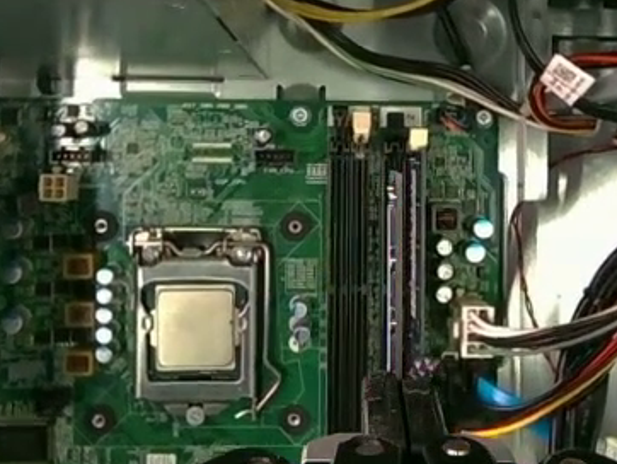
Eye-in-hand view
width of the square silver processor at column 193, row 336 in scene: 32 mm
the square silver processor at column 193, row 336 distance from the green motherboard at column 144, row 285: 27 mm
the square silver processor at column 193, row 336 z-depth: 257 mm
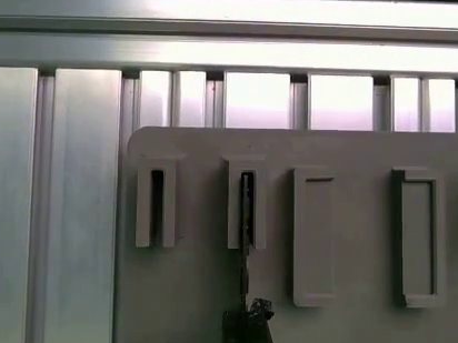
the grey holder block at column 419, row 191 z-depth: 190 mm
